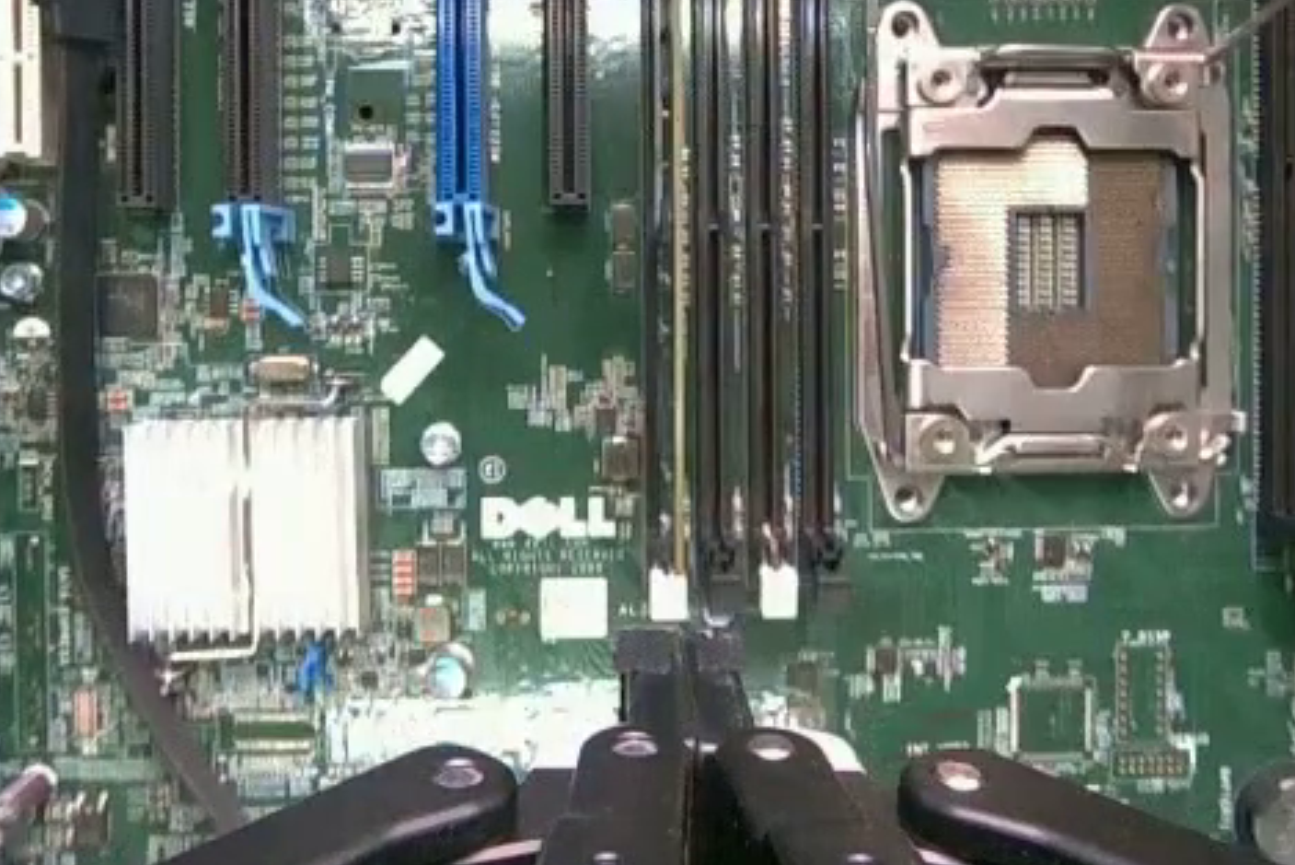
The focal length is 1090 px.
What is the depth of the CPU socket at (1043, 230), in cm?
21.4
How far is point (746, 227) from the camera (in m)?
0.21
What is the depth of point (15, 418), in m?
0.21
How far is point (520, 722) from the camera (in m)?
0.22
